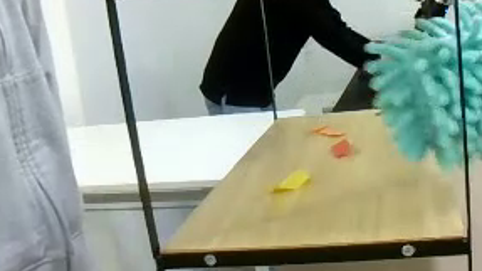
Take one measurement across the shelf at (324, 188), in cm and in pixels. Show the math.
Actual size ≈ 20.1 cm
Endpoints: (209, 194), (464, 181)
Size in the image = √((464 - 209)² + (194 - 181)²) = 255 px
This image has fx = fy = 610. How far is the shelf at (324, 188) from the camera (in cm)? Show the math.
Distance from the camera = focal length × actual size / size in the image = 610 × 20.1 / 255 = 48.1 cm
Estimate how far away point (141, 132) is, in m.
1.606
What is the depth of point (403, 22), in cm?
361.2
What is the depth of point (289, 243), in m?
0.383
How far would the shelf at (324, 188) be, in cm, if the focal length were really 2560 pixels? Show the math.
Distance from the camera = focal length × actual size / size in the image = 2560 × 20.1 / 255 = 201.8 cm
